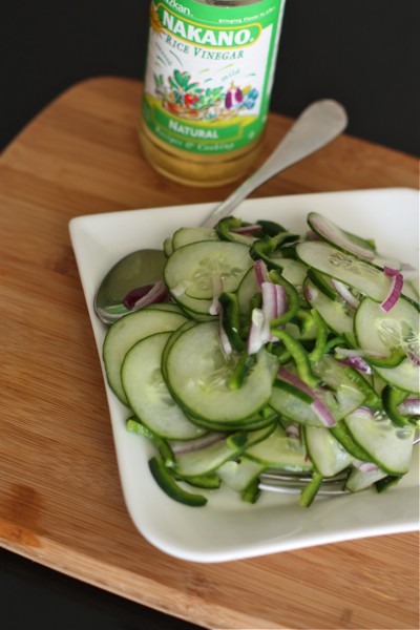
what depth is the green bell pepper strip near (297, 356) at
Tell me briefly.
Close to 579 millimeters.
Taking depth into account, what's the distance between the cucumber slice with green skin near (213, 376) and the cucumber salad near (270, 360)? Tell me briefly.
Looks like 26 millimeters.
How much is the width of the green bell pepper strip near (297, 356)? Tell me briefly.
Approximately 7 millimeters.
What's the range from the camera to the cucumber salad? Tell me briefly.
Approximately 581 millimeters.
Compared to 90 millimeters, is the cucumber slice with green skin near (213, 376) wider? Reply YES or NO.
NO
